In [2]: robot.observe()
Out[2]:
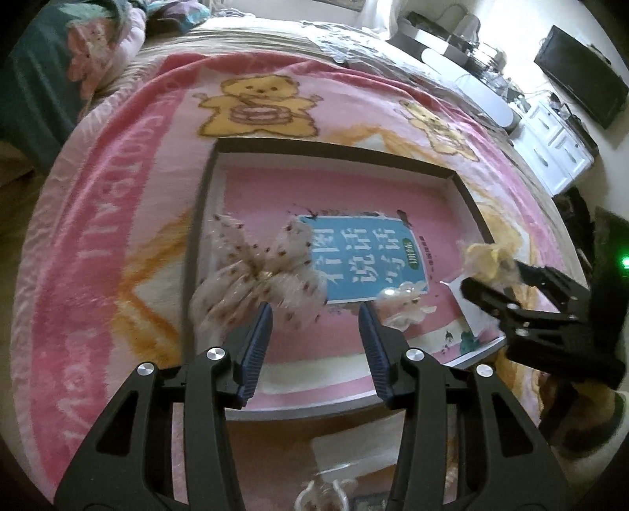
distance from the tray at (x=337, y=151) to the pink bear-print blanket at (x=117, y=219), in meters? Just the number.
0.235
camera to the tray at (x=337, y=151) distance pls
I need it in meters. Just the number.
0.239
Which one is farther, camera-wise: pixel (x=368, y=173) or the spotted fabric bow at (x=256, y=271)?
pixel (x=368, y=173)
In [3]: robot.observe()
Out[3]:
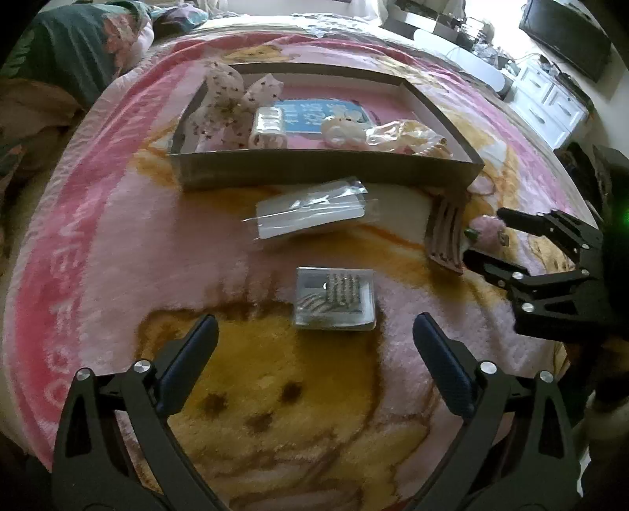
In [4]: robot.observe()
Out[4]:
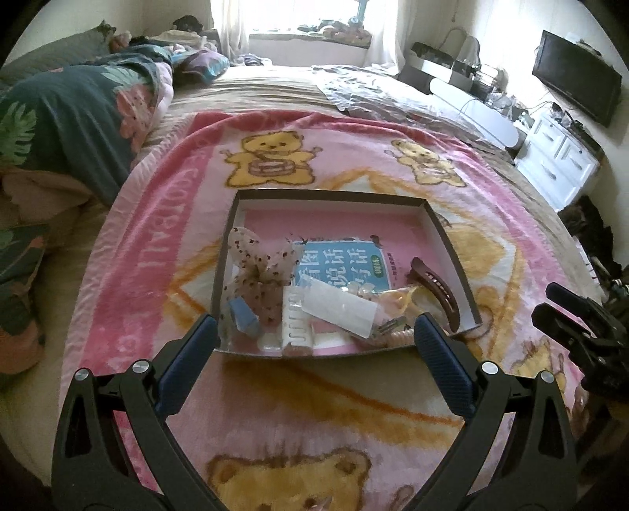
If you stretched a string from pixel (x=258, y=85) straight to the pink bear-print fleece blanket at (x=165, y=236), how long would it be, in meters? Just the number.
0.856
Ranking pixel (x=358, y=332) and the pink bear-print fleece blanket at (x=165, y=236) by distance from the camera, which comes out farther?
pink bear-print fleece blanket at (x=165, y=236)
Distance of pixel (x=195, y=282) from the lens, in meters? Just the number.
0.272
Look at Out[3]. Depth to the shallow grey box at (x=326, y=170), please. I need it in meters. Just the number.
0.184
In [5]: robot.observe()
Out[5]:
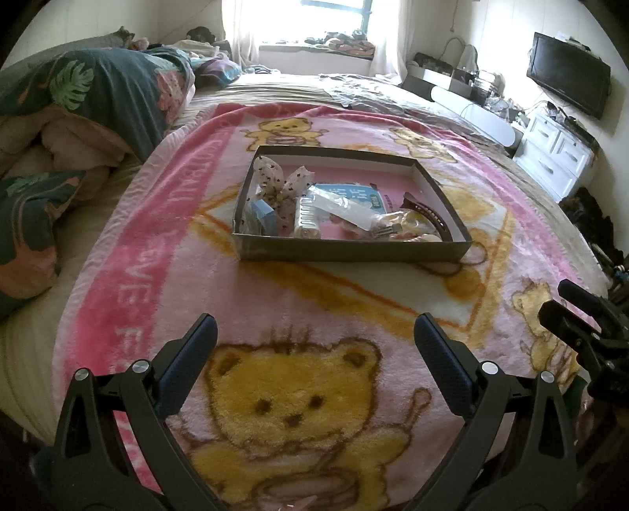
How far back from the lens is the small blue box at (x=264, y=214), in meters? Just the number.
0.255
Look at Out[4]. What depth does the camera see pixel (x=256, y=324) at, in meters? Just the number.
0.213
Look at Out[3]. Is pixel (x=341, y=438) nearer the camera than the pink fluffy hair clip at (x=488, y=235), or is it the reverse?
pixel (x=341, y=438)
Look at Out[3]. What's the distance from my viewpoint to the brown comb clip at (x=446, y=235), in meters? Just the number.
0.179
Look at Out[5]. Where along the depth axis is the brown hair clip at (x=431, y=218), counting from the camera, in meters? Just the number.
0.301
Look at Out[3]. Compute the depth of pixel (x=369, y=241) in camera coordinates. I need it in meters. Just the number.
0.170
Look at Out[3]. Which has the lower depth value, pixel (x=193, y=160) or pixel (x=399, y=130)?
pixel (x=193, y=160)
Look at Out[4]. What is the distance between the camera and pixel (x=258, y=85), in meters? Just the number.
0.835
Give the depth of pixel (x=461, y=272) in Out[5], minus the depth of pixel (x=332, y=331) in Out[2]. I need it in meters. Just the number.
0.111
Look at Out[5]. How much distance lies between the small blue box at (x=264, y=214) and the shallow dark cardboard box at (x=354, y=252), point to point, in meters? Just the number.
0.105
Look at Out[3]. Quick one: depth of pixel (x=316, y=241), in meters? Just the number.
0.165
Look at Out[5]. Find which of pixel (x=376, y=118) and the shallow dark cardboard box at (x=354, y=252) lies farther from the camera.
pixel (x=376, y=118)
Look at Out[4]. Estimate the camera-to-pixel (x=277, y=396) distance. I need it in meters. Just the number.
0.202
